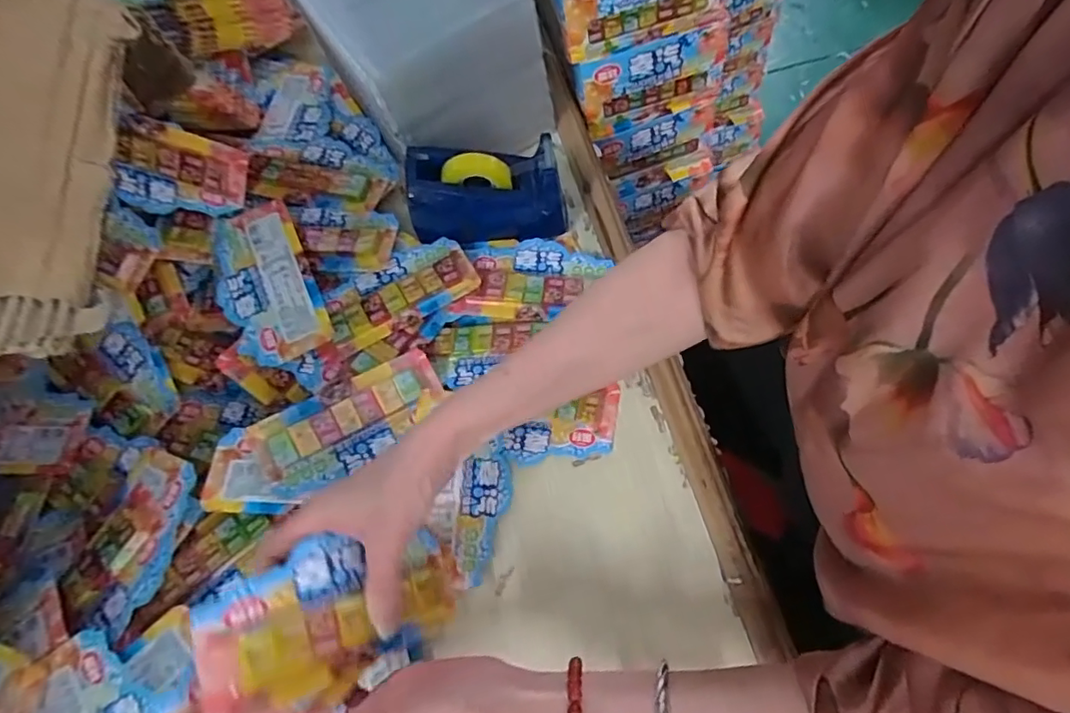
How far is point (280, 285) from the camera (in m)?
0.464
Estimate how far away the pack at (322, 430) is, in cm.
43.2
